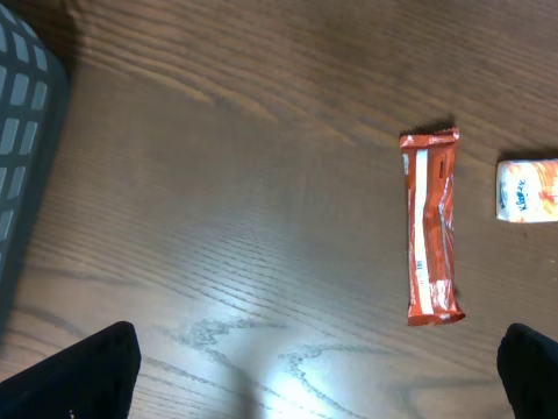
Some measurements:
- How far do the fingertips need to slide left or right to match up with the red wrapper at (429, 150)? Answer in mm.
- 102mm right
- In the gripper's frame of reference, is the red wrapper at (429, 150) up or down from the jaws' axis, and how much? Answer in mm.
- 30mm down
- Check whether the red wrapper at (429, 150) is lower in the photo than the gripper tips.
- no
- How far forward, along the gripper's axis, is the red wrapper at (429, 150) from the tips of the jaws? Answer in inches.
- around 10in
